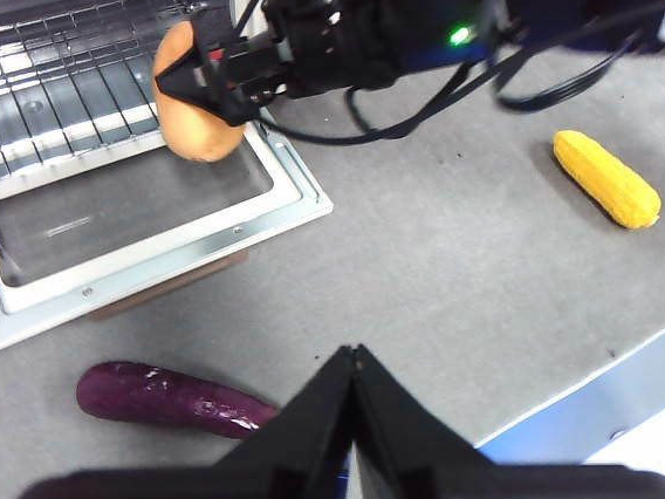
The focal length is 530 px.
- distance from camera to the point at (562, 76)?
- 65.3 cm
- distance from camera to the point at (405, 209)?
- 53.4 cm
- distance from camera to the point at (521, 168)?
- 57.5 cm
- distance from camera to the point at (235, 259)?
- 48.7 cm
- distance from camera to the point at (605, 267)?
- 52.4 cm
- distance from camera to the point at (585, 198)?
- 56.4 cm
